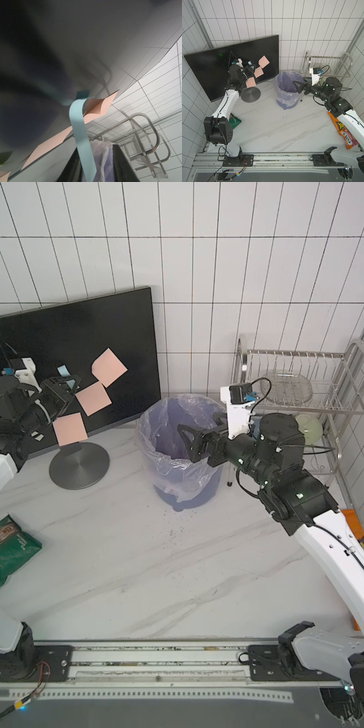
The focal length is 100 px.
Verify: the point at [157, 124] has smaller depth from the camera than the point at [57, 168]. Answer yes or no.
no
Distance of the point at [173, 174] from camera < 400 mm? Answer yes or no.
no
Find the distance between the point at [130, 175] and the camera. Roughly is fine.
Estimated at 64 mm.
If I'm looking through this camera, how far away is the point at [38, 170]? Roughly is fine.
The depth is 380 mm.
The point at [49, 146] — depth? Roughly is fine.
Roughly 162 mm.
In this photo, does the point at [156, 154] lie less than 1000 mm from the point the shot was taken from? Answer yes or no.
yes
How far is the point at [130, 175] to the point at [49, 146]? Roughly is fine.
Close to 137 mm.
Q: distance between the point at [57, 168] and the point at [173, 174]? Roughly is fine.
Around 673 mm, point to point.
